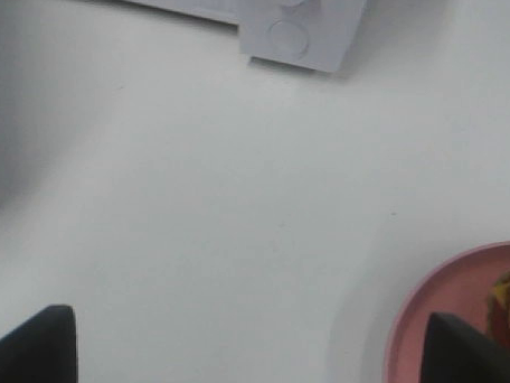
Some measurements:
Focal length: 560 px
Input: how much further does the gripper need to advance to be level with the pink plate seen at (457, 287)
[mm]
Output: 214 millimetres
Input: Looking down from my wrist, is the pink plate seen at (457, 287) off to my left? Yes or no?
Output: no
